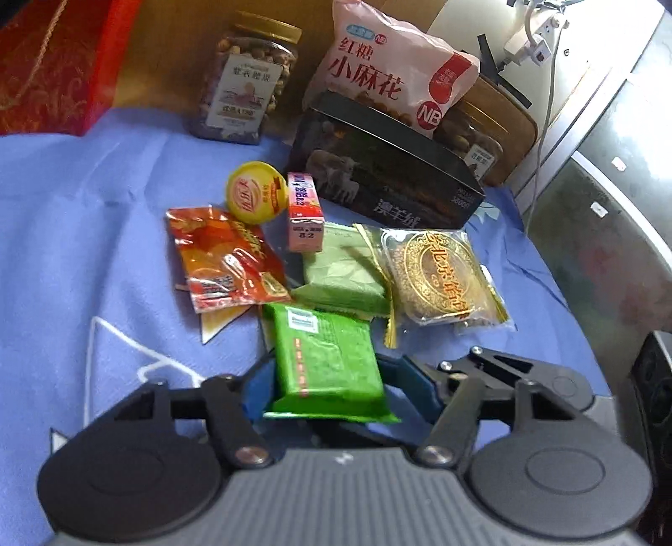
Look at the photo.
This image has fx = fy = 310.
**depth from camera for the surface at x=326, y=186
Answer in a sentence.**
The distance from the camera to the surface at x=326, y=186 is 0.296 m.

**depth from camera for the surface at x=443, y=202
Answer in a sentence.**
The distance from the camera to the surface at x=443, y=202 is 0.331 m.

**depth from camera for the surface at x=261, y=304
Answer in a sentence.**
The distance from the camera to the surface at x=261, y=304 is 0.174 m.

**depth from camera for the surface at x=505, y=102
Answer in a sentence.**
The distance from the camera to the surface at x=505, y=102 is 0.461 m.

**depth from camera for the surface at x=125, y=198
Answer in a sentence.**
The distance from the camera to the surface at x=125, y=198 is 0.178 m.

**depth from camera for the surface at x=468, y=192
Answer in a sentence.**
The distance from the camera to the surface at x=468, y=192 is 0.324 m.

